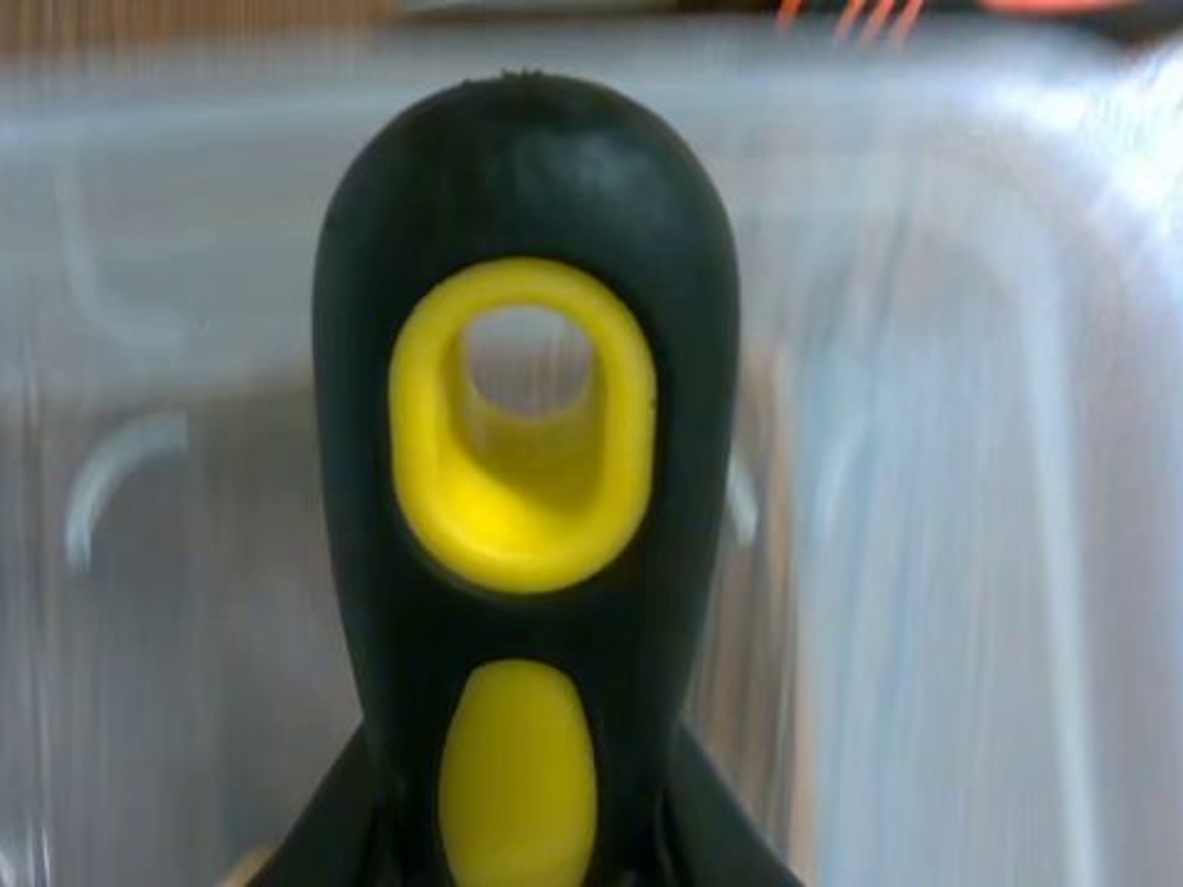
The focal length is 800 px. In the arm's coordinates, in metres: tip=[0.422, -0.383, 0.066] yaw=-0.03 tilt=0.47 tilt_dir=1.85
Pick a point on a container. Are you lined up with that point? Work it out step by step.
Container: pixel (45, 693)
Spot straight below the gripper: (518, 728)
Offset right in the picture: about -0.119 m
Offset up in the picture: about -0.024 m, ignoring height (the point only appears above the landing spot because of the viewpoint)
Picture right, in the arm's axes = (cos(yaw), sin(yaw)) = (cos(-0.03), sin(-0.03)) = (1.000, -0.030)
Picture up, in the arm's axes = (-sin(yaw), cos(yaw)) = (0.030, 1.000)
Move = offset right * picture right + offset up * picture up = -0.119 * (1.000, -0.030) + (-0.024) * (0.030, 1.000) = (-0.120, -0.020) m
Goal = tip + move = (0.422, -0.383) + (-0.120, -0.020) = (0.302, -0.403) m
Length of the move = sqrt((-0.120)^2 + (-0.020)^2) = 0.122 m
Lined up (within 0.02 m)? 0.122 >= 0.02, so no
